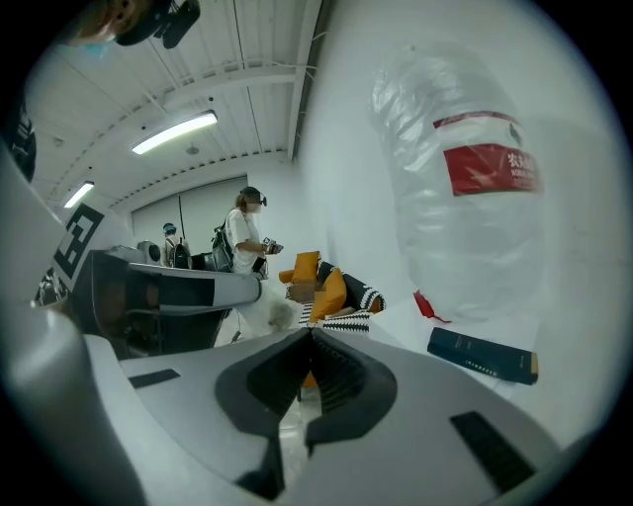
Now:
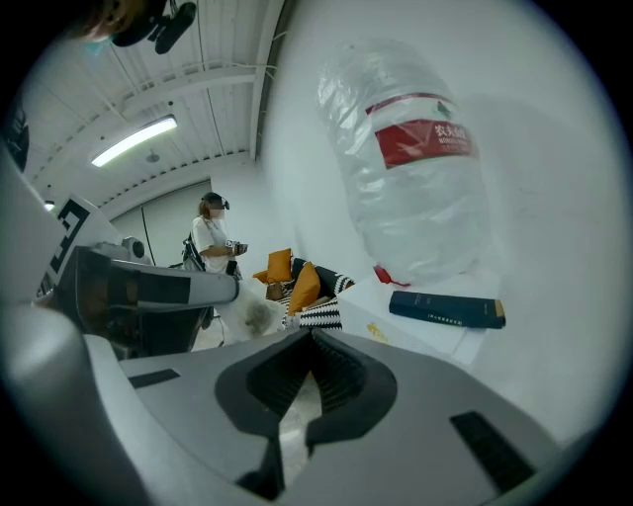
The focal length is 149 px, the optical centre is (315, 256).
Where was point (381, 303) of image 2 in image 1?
[420, 340]
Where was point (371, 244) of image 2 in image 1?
[418, 273]
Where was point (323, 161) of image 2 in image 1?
[364, 167]
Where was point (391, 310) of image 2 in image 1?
[429, 349]
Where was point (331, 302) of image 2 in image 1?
[356, 315]
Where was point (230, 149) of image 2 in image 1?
[269, 147]
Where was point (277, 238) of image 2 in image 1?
[309, 239]
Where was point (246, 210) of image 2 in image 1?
[280, 208]
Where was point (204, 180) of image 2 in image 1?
[241, 175]
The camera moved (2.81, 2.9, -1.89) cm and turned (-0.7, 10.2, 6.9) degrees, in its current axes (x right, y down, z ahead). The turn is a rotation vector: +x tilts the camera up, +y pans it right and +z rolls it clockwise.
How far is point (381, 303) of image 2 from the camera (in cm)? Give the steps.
Match in image 1: (420, 340)
Lens distortion: too large to triangulate
Estimated depth ≈ 25.2 cm
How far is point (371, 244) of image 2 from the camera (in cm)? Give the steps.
Match in image 1: (418, 273)
Lens distortion: too large to triangulate
Estimated depth ≈ 27.1 cm
